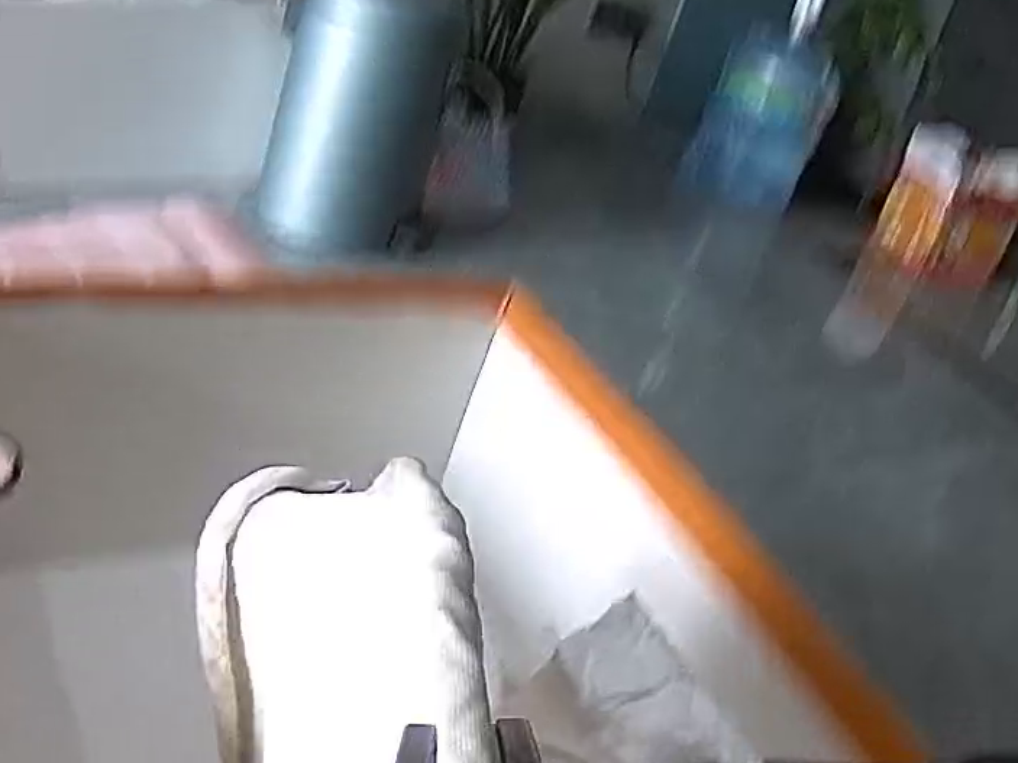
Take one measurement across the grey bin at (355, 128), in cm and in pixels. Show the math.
Real span ~ 23.5 cm
Edge pixels: (280, 97), (436, 132)
Span in the image = sqrt((436 - 280)**2 + (132 - 97)**2) = 160 px
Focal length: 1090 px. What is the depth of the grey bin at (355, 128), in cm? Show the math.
Depth = focal length * real span / span in the image = 1090 * 23.5 / 160 = 160.1 cm
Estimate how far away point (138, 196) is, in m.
1.577
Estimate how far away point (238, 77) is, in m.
1.543
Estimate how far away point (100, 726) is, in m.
0.306
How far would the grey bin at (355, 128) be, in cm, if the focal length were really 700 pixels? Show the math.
Depth = focal length * real span / span in the image = 700 * 23.5 / 160 = 102.8 cm
